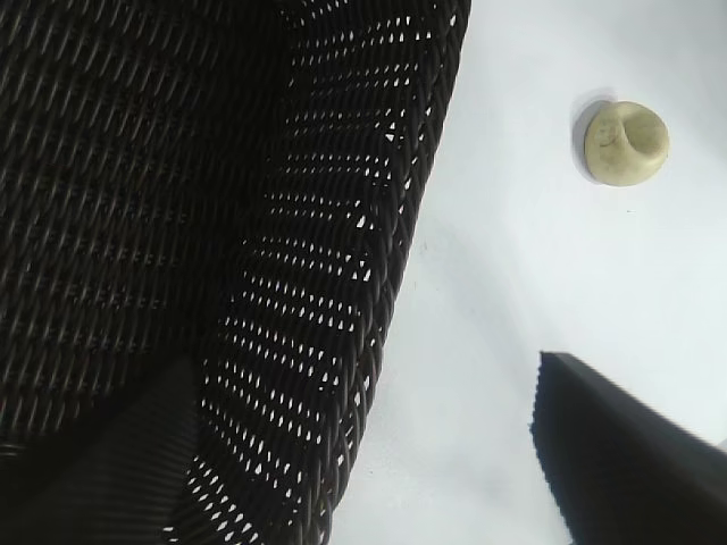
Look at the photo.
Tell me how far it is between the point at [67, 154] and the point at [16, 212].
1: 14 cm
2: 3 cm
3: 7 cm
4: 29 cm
2: 3 cm
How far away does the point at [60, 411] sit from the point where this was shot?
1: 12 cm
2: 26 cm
2: 26 cm
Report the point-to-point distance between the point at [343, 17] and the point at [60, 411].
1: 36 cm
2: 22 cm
2: 22 cm
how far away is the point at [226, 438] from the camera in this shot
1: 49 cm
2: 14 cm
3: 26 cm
3: 26 cm
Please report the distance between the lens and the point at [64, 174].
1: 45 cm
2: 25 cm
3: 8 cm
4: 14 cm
2: 25 cm
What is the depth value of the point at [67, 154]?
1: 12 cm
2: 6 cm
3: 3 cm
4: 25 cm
4: 25 cm
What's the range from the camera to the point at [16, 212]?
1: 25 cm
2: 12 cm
1: 25 cm
